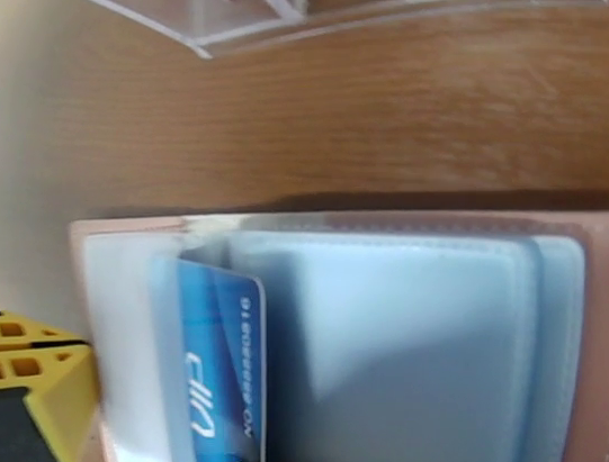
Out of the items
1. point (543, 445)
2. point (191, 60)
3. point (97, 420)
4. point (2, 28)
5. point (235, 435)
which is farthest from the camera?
point (2, 28)

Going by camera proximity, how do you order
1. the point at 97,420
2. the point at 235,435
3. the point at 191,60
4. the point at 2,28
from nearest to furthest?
the point at 235,435
the point at 191,60
the point at 97,420
the point at 2,28

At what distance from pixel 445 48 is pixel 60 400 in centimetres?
12.9

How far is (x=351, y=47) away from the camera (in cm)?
8.7

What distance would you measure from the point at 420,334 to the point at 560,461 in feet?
0.115

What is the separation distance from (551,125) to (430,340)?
40 mm

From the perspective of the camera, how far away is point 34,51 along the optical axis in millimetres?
182

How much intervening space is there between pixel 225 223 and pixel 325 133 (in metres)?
0.032

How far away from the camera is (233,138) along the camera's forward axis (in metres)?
0.108

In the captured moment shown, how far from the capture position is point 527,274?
0.065m

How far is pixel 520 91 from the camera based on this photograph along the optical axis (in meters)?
0.069

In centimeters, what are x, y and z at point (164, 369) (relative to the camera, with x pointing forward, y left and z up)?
(11.7, 3.6, -3.6)

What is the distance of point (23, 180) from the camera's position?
194 mm

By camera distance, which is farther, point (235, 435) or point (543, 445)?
point (235, 435)

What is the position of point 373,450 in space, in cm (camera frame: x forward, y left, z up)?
(8.1, -1.3, -4.1)

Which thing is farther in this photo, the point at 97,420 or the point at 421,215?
the point at 97,420

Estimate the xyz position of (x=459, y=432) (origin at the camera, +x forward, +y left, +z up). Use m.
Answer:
(0.072, -0.027, -0.034)

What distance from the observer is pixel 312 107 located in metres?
0.094

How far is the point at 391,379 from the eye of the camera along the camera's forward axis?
0.079 m

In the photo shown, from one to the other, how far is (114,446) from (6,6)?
250mm

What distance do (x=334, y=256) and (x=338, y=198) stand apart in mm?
14

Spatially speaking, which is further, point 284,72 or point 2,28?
point 2,28

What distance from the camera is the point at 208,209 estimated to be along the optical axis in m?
0.115
